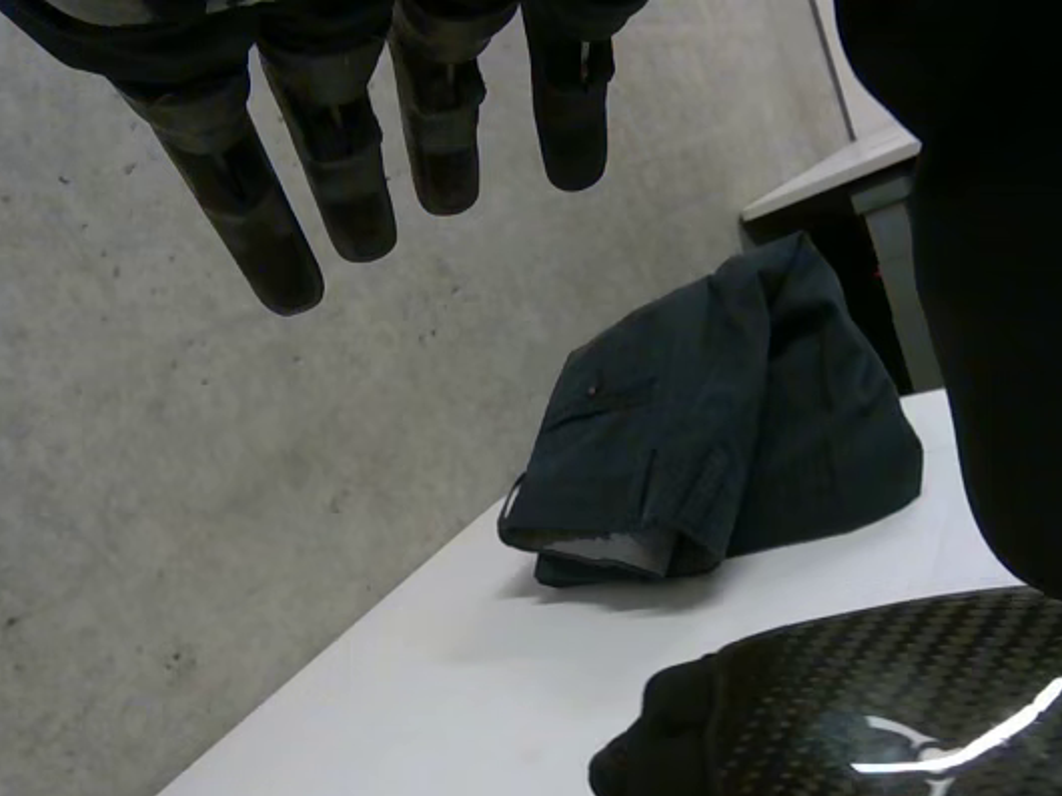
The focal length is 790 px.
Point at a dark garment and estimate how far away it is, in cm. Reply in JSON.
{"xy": [716, 432], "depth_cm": 50.0}
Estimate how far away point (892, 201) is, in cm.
151.7
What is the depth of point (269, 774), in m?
0.55
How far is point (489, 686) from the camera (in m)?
0.53
